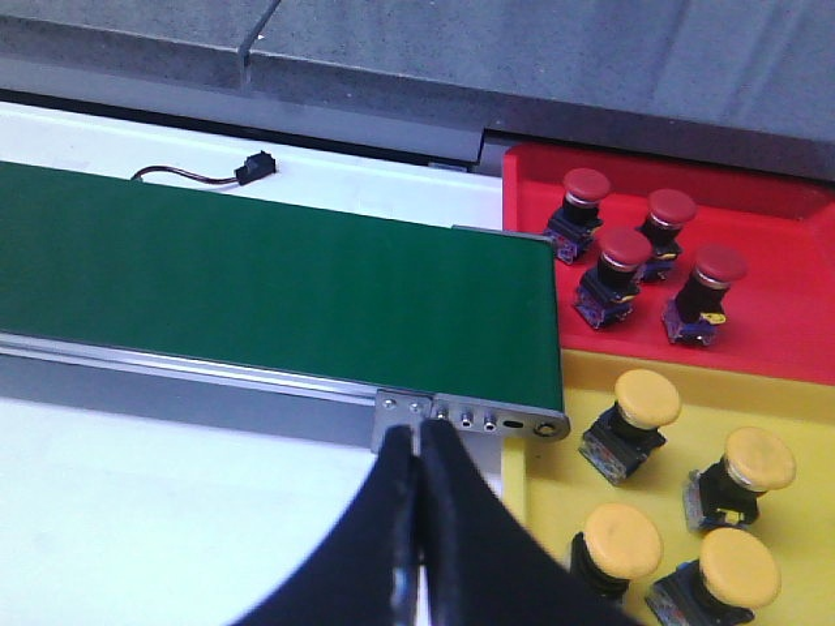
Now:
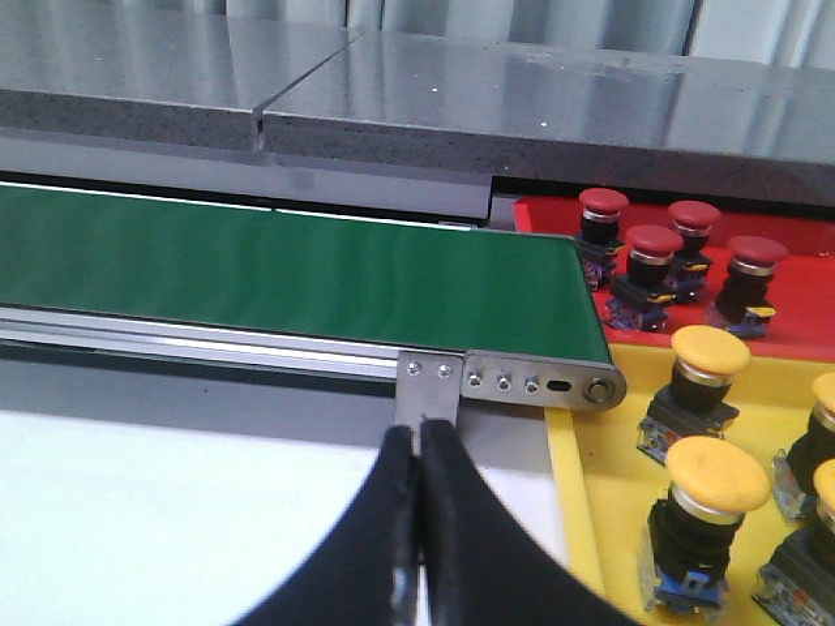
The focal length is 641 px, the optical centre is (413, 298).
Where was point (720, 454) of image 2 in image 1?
[628, 525]
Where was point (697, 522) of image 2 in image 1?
[602, 574]
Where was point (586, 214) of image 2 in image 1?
[568, 196]
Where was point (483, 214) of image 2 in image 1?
[473, 158]
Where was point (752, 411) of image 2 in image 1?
[687, 412]
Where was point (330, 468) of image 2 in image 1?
[317, 470]
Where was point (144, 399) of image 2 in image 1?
[153, 392]
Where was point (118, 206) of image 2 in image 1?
[112, 192]
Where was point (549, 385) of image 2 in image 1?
[505, 423]
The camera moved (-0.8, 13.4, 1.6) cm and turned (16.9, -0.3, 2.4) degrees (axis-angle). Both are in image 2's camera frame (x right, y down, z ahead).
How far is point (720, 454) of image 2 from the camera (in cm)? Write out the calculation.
In image 1: (628, 525)
Lens distortion: small
Without the rotation = (628, 525) rotated by (-16.9, 0.3, -2.4) degrees = (684, 759)
Disparity in y = 759 − 454 = 305 px
Pixels from centre = 759 − 298 = 461 px
Depth = (focal length × move down − pixels from centre × move ahead) / disparity = (641 × 13.4 − 461 × 1.6) / 305 = (8589.4 − 737.6) / 305 = 7851.8 / 305 = 25.7 cm
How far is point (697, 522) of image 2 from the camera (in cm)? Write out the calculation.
In image 1: (602, 574)
Lens distortion: small
Without the rotation = (602, 574) rotated by (-16.9, 0.3, -2.4) degrees = (662, 829)
Disparity in y = 829 − 522 = 307 px
Pixels from centre = 829 − 298 = 531 px
Depth = (focal length × move down − pixels from centre × move ahead) / disparity = (641 × 13.4 − 531 × 1.6) / 307 = (8589.4 − 849.6) / 307 = 7739.8 / 307 = 25.2 cm
